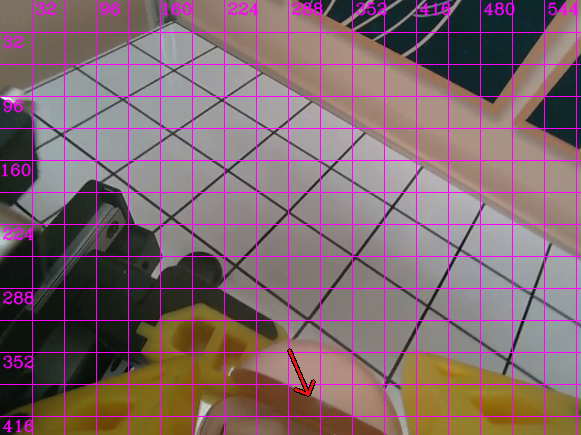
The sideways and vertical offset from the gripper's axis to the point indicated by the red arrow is 0.2 cm right and 0.3 cm down.
